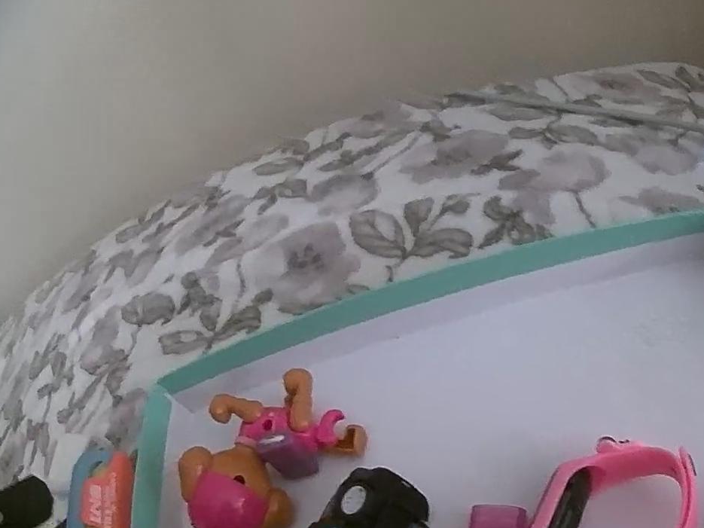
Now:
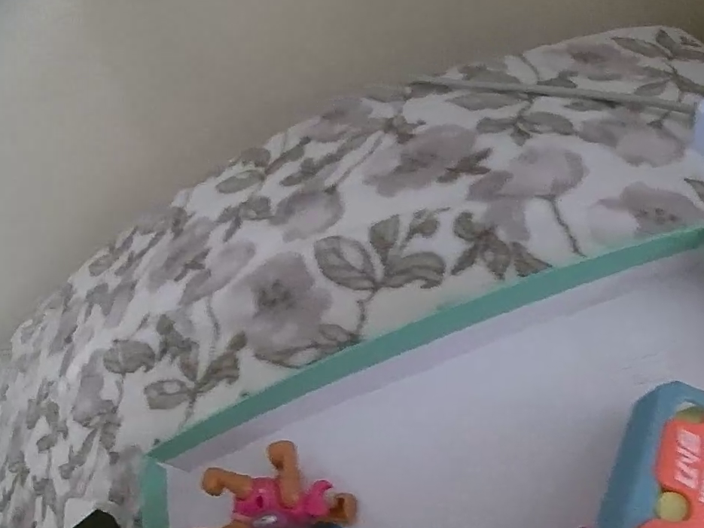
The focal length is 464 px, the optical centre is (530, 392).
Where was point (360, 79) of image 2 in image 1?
[400, 89]
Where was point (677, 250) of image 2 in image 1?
[689, 231]
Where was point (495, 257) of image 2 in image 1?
[520, 236]
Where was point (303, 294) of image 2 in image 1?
[333, 258]
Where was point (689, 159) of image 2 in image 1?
[701, 170]
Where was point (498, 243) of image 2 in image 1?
[524, 225]
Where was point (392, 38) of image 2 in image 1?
[434, 54]
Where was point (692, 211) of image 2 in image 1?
[703, 211]
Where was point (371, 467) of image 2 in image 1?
[384, 407]
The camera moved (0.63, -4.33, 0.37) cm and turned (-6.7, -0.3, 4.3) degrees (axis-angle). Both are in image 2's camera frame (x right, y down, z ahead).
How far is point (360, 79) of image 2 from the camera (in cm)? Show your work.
Same point in image 1: (400, 89)
Lens distortion: too large to triangulate
Estimated depth ~ 33.5 cm
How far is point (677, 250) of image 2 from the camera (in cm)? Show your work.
Same point in image 1: (689, 231)
Lens distortion: too large to triangulate
Estimated depth ~ 18.6 cm
